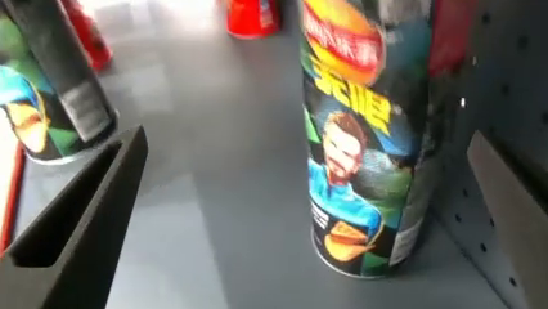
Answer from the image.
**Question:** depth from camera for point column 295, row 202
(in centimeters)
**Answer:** 33.1 cm

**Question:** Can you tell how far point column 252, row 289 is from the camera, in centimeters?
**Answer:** 28.2 cm

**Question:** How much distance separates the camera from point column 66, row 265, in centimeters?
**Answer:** 7.6 cm

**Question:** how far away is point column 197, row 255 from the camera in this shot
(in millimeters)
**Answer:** 302 mm

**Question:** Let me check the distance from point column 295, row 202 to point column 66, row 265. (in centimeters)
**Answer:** 26.1 cm

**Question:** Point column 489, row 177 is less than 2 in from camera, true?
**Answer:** no

